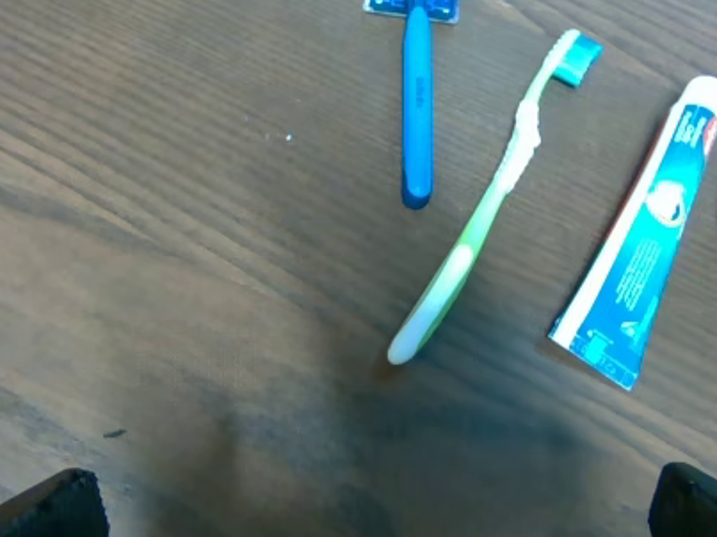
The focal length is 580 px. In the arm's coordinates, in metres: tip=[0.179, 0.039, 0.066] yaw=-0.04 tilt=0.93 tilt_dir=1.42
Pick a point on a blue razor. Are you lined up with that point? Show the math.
Blue razor: pixel (420, 4)
Where the gripper would land if it went straight down: (316, 532)
Gap right in the image ≈ 0.035 m
Gap up in the image ≈ 0.218 m
Image right, in the arm's axes = (cos(yaw), sin(yaw)) = (cos(-0.04), sin(-0.04)) = (0.999, -0.040)
Image up, in the arm's axes = (-sin(yaw), cos(yaw)) = (0.040, 0.999)
Move = gap right × image right + gap up × image up = 0.035 × (0.999, -0.040) + 0.218 × (0.040, 0.999) = (0.044, 0.216) m
New position = tip + move = (0.179, 0.039) + (0.044, 0.216) = (0.223, 0.255) m
Length of the move = √(0.044² + 0.216²) = 0.220 m
Lined up (within 0.02 m)? 0.220 ≥ 0.02, so no
